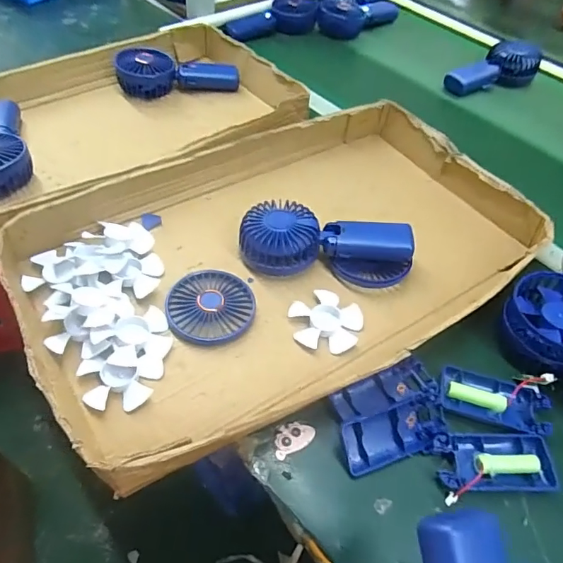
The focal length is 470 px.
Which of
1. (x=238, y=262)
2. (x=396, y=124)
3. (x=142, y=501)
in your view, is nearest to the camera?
(x=238, y=262)

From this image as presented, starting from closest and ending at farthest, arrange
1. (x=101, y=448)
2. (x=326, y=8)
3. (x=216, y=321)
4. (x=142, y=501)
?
1. (x=101, y=448)
2. (x=216, y=321)
3. (x=326, y=8)
4. (x=142, y=501)

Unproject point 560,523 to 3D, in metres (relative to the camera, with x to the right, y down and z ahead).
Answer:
(0.216, 0.188, 0.362)

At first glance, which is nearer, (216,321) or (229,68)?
(216,321)

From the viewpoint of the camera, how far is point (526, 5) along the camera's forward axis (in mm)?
1093

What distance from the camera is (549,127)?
0.750 meters

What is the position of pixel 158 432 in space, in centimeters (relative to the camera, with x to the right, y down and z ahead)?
(-10.3, 12.7, 38.0)

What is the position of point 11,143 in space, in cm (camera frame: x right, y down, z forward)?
(-32.2, -16.3, 55.0)

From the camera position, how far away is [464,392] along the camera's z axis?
417 mm

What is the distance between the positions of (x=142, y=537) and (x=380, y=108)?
0.953m

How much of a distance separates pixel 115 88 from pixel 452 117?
53.3 centimetres

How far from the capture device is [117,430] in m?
0.378

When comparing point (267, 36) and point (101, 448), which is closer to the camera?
point (101, 448)

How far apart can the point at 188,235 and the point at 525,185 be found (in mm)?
486

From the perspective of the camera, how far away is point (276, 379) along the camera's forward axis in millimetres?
422

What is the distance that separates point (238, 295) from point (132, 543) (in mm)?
788

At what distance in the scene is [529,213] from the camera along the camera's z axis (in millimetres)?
530

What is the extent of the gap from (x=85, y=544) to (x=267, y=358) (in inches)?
32.33

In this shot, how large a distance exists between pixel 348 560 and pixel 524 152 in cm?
63.3

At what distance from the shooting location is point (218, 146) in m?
0.566

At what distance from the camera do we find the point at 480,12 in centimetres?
116.3

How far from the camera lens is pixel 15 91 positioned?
0.649 meters

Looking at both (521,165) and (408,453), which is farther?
(521,165)
